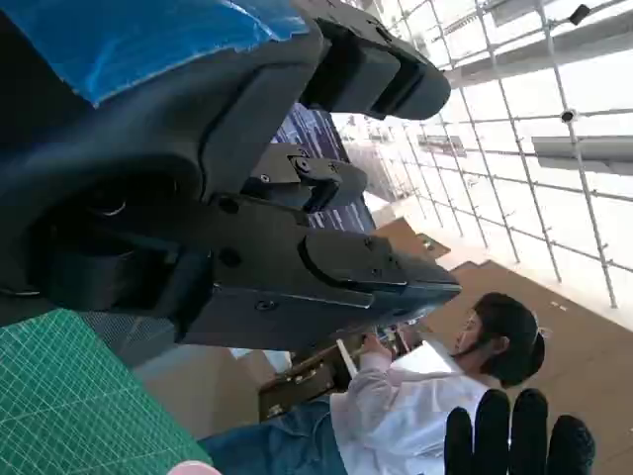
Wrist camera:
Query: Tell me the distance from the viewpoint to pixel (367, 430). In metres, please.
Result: 0.856m
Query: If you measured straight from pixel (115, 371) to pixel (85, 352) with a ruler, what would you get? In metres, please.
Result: 0.048m
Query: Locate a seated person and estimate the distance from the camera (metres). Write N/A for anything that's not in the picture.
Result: (435, 387), 0.839m
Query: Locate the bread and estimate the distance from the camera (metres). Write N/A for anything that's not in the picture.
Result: N/A
